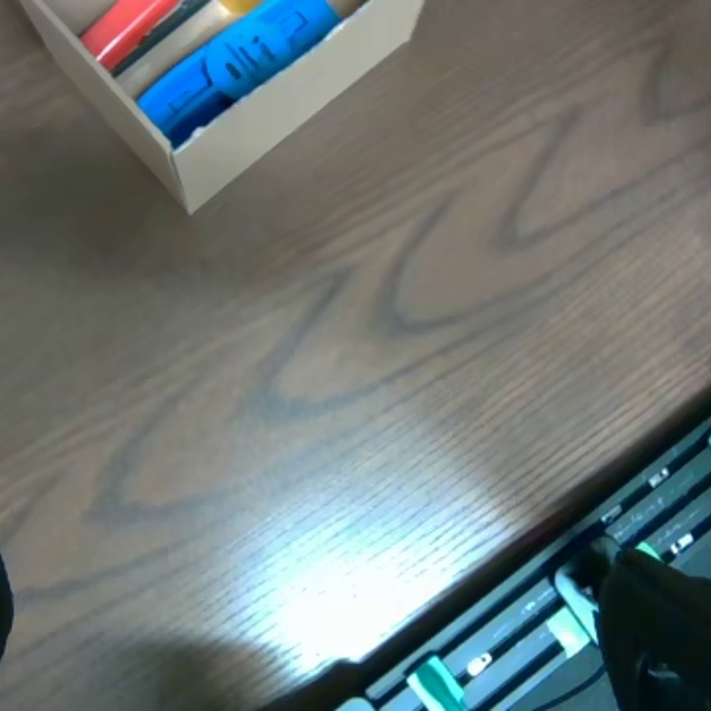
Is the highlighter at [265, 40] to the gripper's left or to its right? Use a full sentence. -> From the hand's current position, the highlighter at [265, 40] is to the left.
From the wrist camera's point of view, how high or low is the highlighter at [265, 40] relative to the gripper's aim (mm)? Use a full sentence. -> To line the gripper up with the highlighter at [265, 40] in its own frame, it must move 74 mm up.
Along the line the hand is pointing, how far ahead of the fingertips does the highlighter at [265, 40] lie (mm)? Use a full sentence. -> In the pointing direction, the distance still to close between the jaws and the highlighter at [265, 40] is 366 mm.
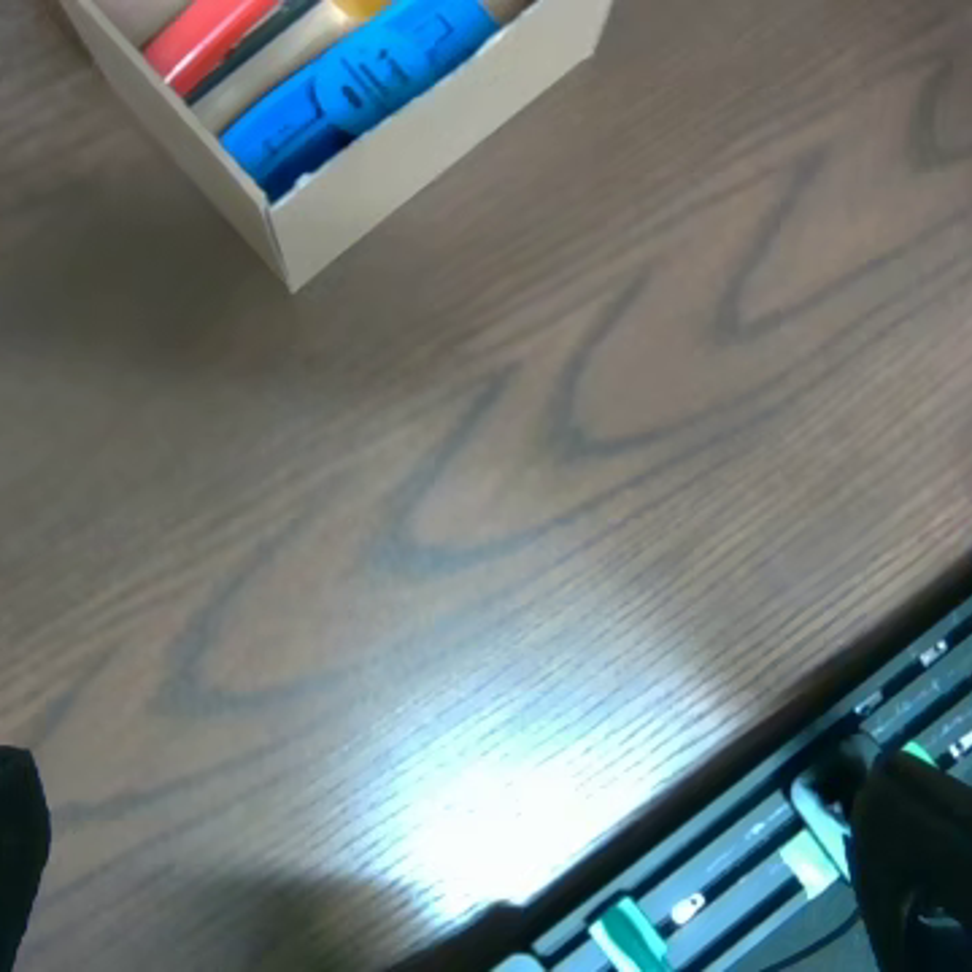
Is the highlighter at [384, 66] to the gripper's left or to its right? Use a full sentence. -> From the hand's current position, the highlighter at [384, 66] is to the left.
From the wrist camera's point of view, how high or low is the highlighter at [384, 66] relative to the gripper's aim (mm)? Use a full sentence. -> To line the gripper up with the highlighter at [384, 66] in its own frame, it must move 69 mm up.
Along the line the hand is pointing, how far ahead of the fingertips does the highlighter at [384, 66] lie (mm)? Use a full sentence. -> In the pointing direction, the distance still to close between the jaws and the highlighter at [384, 66] is 363 mm.
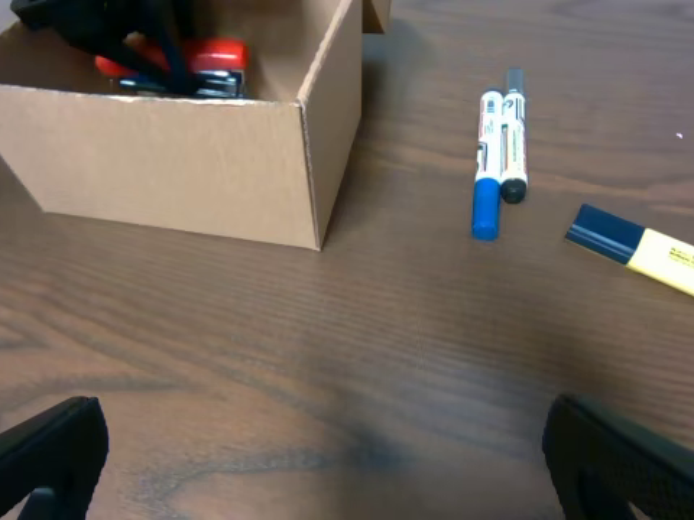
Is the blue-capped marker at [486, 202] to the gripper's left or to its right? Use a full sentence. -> From the hand's current position, the blue-capped marker at [486, 202] is to the right.
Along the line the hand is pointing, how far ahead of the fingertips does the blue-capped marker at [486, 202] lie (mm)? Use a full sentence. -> In the pointing direction, the distance still to close between the jaws and the blue-capped marker at [486, 202] is 188 mm.
